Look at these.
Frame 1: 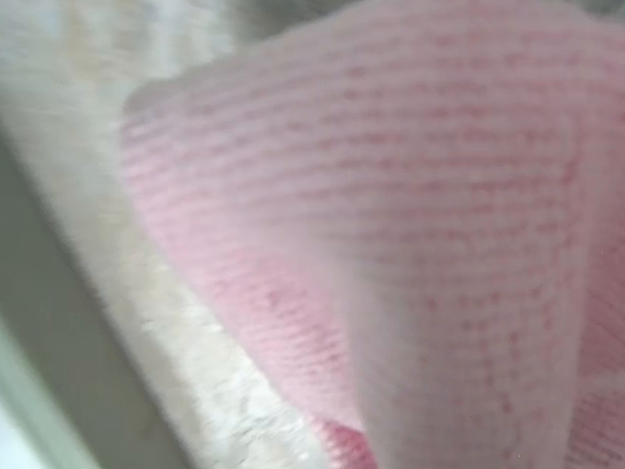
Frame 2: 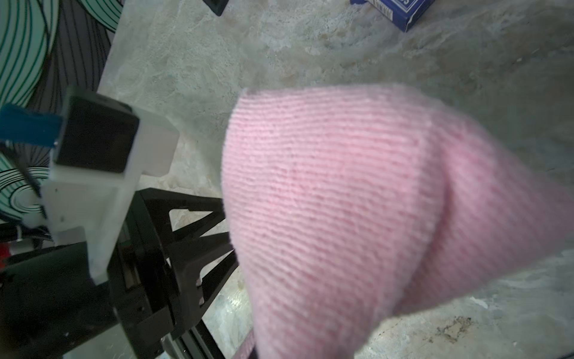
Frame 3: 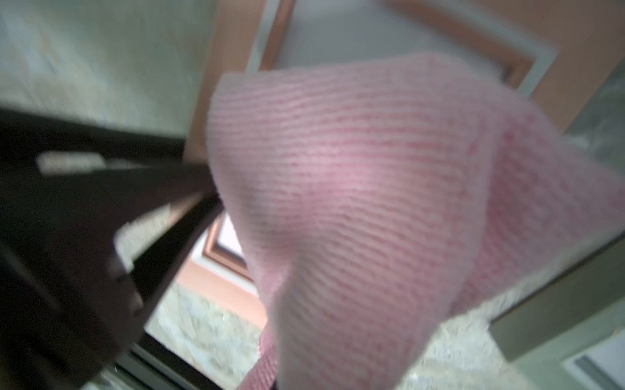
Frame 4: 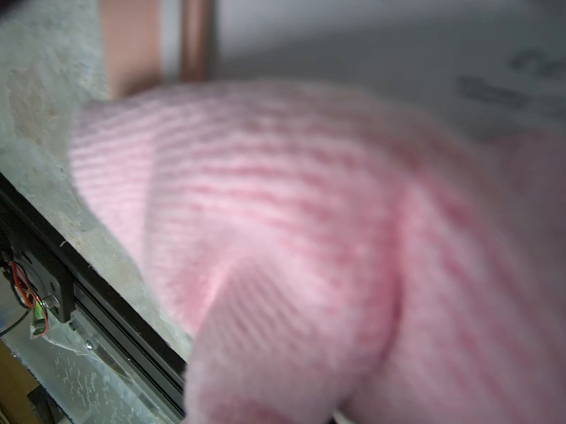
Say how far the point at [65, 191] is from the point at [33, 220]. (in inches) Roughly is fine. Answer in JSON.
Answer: {"result_in": 3}
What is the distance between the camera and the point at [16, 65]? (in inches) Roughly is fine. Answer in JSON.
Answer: {"result_in": 4}
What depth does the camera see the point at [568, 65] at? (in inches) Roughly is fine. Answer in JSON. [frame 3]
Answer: {"result_in": 4}
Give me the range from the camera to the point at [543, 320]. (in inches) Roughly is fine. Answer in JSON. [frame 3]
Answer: {"result_in": 4}
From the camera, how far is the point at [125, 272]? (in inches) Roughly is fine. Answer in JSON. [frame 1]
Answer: {"result_in": 5}
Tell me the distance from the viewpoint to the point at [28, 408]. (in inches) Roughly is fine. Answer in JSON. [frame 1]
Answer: {"result_in": 5}
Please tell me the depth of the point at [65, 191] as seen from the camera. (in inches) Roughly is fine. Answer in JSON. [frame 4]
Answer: {"result_in": 6}
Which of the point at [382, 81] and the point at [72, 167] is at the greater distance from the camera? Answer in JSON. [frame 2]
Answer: {"result": "point at [382, 81]"}
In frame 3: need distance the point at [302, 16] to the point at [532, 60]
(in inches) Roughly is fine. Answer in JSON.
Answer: {"result_in": 4}
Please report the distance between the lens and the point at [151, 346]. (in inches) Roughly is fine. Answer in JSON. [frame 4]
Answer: {"result_in": 7}
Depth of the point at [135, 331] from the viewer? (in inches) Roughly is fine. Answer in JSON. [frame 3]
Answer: {"result_in": 3}
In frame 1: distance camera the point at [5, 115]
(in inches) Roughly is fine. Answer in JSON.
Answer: {"result_in": 5}
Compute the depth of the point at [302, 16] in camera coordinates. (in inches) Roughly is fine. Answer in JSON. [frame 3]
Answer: {"result_in": 4}
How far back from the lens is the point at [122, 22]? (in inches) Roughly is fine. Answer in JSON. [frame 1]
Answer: {"result_in": 4}
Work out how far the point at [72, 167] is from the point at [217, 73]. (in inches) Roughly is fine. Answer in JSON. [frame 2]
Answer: {"result_in": 8}
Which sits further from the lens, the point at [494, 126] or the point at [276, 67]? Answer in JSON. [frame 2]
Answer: {"result": "point at [276, 67]"}
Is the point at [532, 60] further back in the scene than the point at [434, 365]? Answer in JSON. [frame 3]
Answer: {"result": false}
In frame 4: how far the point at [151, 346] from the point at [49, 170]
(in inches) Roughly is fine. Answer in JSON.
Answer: {"result_in": 5}
